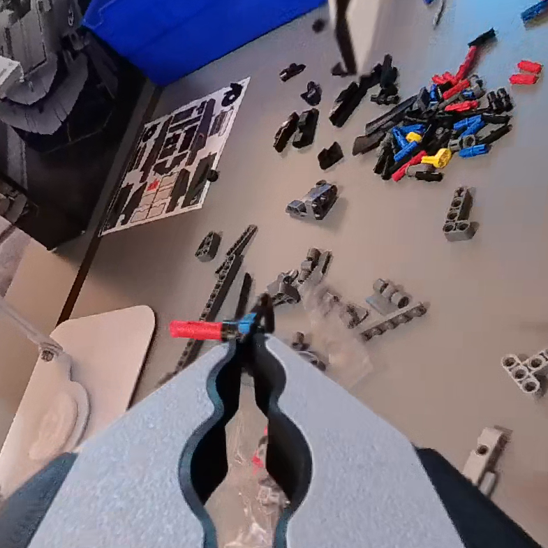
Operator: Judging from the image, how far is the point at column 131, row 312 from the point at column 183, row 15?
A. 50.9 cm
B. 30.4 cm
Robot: B. 30.4 cm
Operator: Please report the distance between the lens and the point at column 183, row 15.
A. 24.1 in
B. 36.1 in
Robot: A. 24.1 in
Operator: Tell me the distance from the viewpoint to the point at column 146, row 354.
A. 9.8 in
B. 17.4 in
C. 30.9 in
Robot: B. 17.4 in
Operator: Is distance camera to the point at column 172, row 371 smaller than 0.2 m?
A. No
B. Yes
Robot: A. No
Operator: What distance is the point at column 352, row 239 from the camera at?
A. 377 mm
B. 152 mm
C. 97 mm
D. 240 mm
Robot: A. 377 mm
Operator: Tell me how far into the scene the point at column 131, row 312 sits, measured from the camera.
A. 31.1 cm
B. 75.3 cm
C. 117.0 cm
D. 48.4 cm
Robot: D. 48.4 cm
